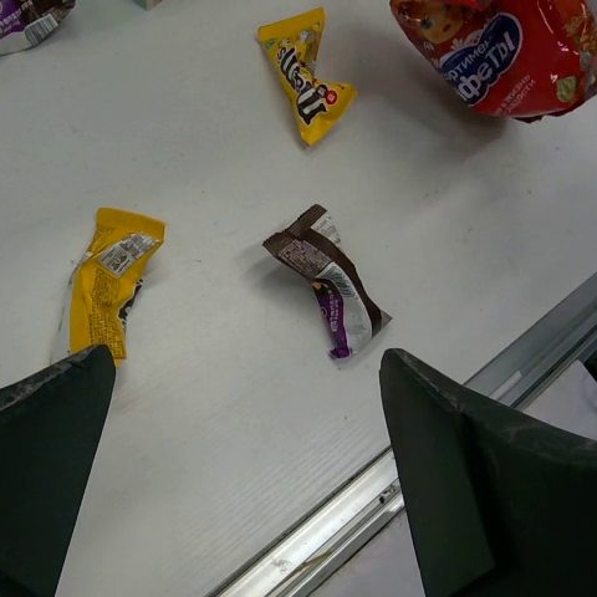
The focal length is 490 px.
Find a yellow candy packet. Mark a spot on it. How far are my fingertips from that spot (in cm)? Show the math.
Where the fingertips would meet: pixel (244, 358), depth: about 14.9 cm
Yellow candy packet: pixel (103, 286), depth: about 33.4 cm
Ahead = object depth - fingertip depth = 33.4 - 14.9 = 18.5 cm
Right of the fingertips: about -10.3 cm
Down from the fingertips: about -2.8 cm
Straight-line distance = sqrt(ahead^2 + right^2 + down^2) = sqrt(18.5^2 + (-10.3)^2 + (-2.8)^2) = 21.4 cm
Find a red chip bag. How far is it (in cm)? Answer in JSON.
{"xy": [524, 59], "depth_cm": 40.1}
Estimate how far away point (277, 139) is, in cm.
45.0
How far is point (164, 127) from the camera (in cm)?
42.2
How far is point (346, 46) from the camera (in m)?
0.51
